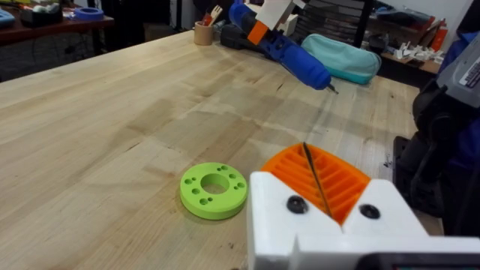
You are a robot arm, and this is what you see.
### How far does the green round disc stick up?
2.0 cm

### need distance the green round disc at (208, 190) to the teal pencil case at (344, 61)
60.8 cm

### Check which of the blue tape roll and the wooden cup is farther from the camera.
The blue tape roll

